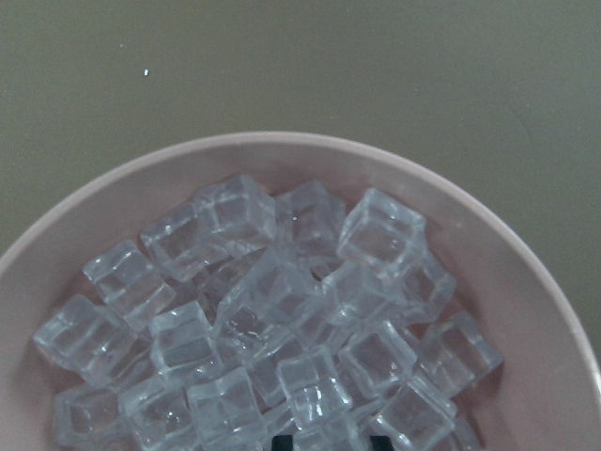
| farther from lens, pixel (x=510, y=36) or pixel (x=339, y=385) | Pixel (x=510, y=36). |
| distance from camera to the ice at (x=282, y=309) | 0.168 m. |
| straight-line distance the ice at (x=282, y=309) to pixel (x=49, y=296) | 0.082 m. |
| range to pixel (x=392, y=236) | 0.153 m. |
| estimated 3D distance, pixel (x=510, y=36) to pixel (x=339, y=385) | 0.203 m. |
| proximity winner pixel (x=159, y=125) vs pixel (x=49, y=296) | Pixel (x=49, y=296). |
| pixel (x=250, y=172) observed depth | 0.151 m. |
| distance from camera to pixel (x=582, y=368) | 0.127 m. |
